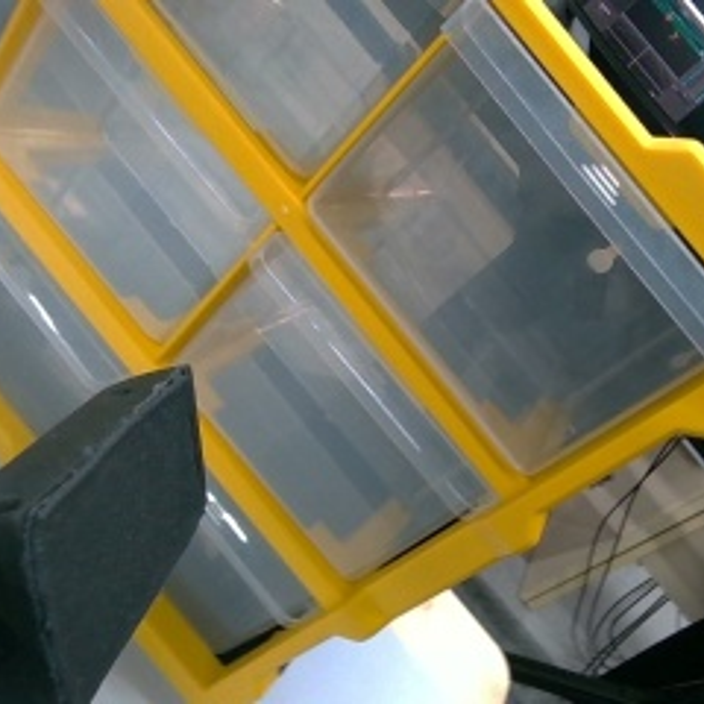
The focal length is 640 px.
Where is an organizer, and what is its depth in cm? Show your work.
Position in the image: (344, 447)
Edges: (228, 302), (416, 539)
Apparent span = √((416 − 228)² + (539 − 302)²) = 303 px
True span ≈ 11.1 cm
Distance = focal length × true span / apparent span = 640 × 11.1 / 303 = 23.4 cm
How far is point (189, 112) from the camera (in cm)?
21.1
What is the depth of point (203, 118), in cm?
21.0
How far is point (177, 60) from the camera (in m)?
0.209
